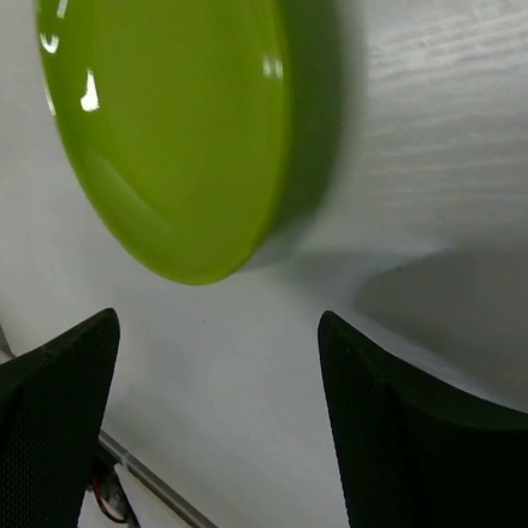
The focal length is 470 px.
Q1. find the forward offset of the lime green plate located at (x=167, y=69) from the fingertips along the approach axis
A1. 7.5 cm

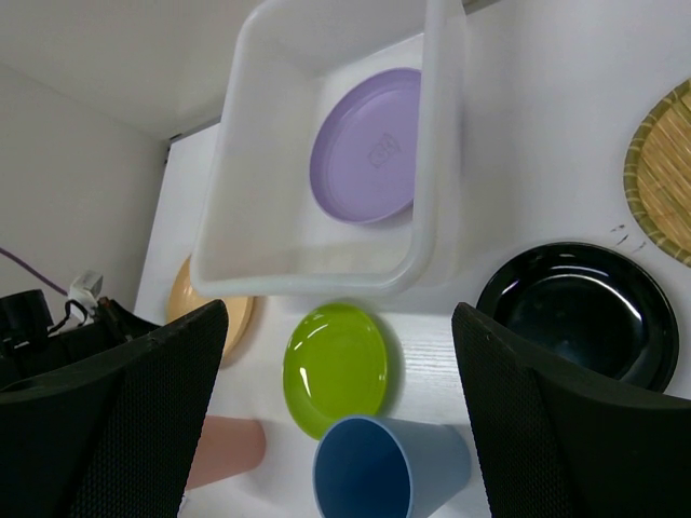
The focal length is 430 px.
Q2. find the forward offset of the blue cup located at (x=392, y=468) from the fingertips along the approach axis
A2. 1.3 cm

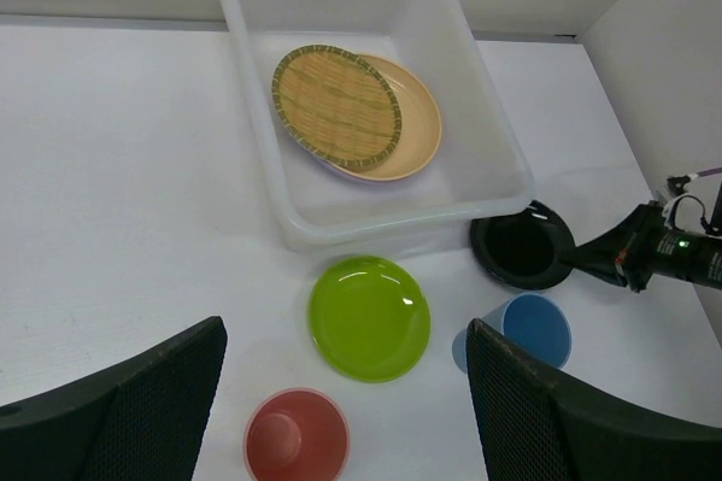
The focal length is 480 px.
Q3. find the forward offset of the red cup located at (x=295, y=441) from the fingertips along the approach axis
A3. 8.4 cm

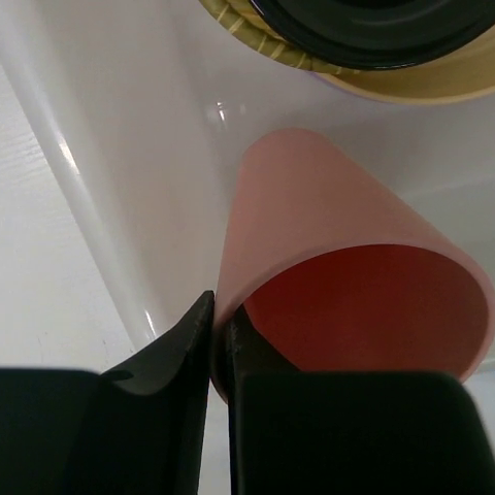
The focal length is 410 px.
Q4. find the forward offset of the black plate located at (x=370, y=35) from the fingertips along the approach axis
A4. 11.3 cm

